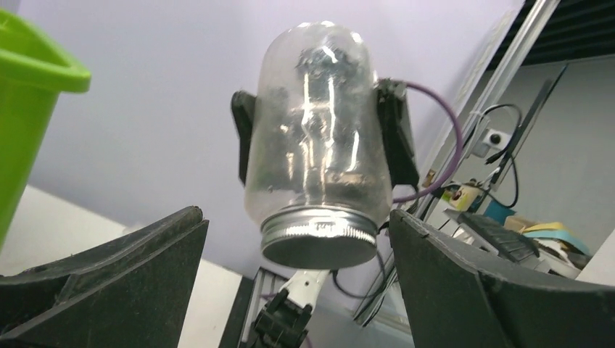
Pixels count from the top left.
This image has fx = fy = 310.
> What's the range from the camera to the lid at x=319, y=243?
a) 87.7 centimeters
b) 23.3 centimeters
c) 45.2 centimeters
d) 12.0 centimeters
d
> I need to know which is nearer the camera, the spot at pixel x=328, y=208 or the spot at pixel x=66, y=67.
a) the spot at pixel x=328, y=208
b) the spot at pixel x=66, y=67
a
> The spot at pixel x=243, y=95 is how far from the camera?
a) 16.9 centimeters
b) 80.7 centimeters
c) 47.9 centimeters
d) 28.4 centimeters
a
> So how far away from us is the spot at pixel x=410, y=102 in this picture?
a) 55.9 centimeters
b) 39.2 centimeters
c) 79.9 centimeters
c
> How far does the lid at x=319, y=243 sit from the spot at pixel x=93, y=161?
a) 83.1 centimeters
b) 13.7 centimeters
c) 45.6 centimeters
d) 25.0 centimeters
a
